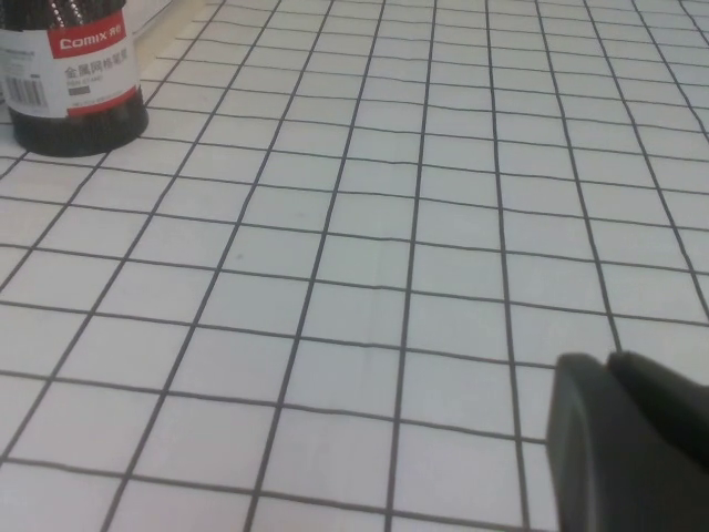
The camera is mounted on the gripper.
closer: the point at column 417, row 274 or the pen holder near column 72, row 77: point at column 417, row 274
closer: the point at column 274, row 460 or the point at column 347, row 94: point at column 274, row 460
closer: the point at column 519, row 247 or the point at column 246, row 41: point at column 519, row 247
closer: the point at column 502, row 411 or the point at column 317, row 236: point at column 502, row 411
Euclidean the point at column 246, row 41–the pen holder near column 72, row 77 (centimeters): 19.6
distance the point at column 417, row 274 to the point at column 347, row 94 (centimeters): 20.2
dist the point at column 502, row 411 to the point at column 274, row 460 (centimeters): 9.4
